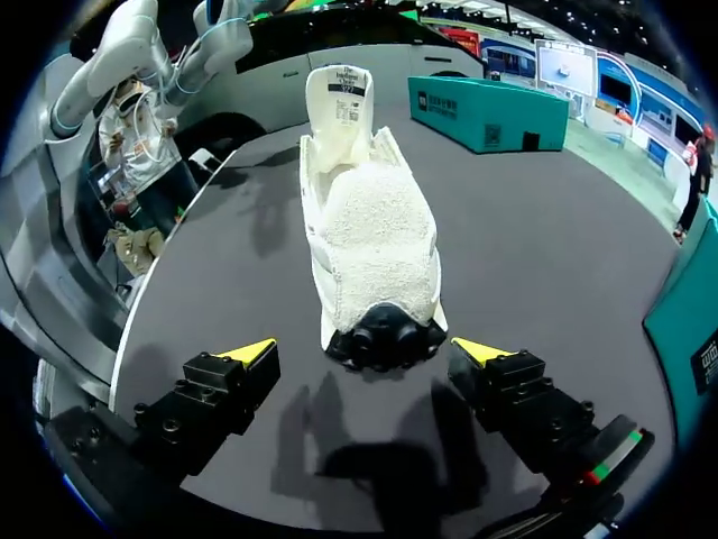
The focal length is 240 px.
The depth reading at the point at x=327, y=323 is 6.5 inches.
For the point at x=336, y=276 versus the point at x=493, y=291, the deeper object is the point at x=493, y=291.
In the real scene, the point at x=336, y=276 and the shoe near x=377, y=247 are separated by 0.9 inches, point to point.
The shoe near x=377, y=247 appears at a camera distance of 4.1 inches.
